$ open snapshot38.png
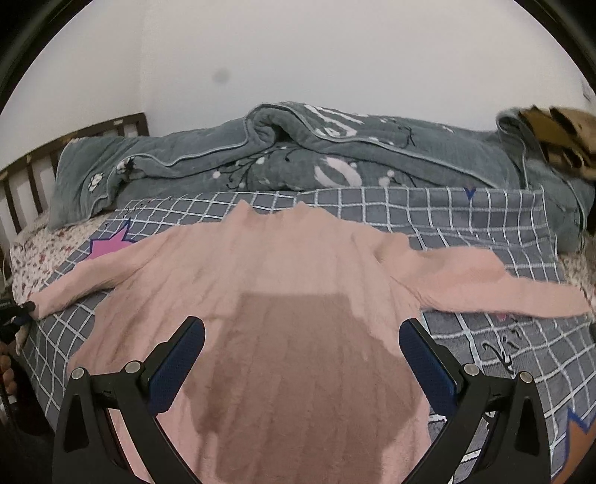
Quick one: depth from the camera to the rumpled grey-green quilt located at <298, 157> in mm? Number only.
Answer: 435
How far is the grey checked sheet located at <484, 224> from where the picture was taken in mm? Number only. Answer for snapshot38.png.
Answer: 329
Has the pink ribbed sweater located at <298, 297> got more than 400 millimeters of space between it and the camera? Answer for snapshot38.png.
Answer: no
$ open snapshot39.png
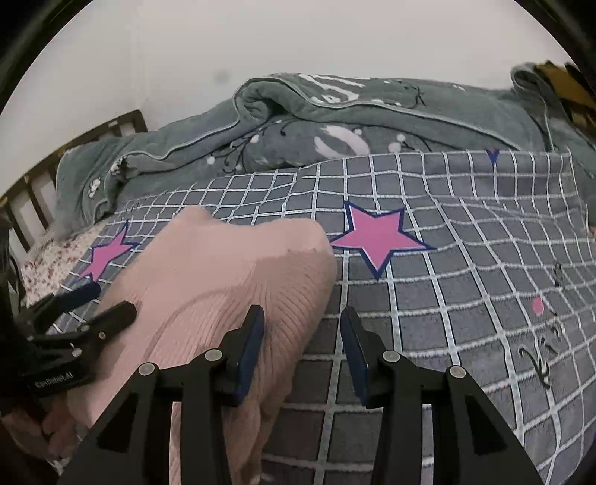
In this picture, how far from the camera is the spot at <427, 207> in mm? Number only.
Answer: 268
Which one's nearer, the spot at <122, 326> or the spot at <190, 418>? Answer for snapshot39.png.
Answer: spot at <190, 418>
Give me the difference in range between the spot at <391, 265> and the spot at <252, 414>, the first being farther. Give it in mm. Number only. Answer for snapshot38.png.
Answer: 138
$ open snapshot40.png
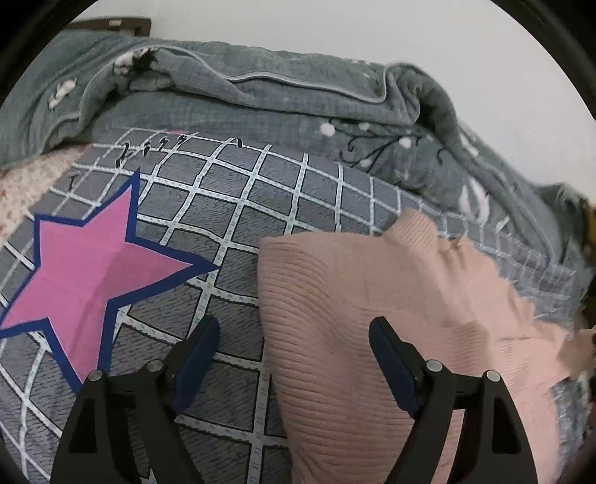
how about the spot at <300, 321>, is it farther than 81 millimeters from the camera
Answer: yes
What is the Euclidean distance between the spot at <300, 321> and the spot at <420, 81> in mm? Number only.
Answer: 354
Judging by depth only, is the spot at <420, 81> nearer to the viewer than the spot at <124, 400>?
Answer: no
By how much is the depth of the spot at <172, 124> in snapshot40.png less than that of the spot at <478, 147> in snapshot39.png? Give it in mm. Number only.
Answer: 45
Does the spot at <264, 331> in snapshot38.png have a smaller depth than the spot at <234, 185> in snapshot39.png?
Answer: yes
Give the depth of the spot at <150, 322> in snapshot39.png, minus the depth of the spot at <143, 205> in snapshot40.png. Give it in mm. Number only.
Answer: -20
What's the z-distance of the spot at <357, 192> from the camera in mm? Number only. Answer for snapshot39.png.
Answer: 315
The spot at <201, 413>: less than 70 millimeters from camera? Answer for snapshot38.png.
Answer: no
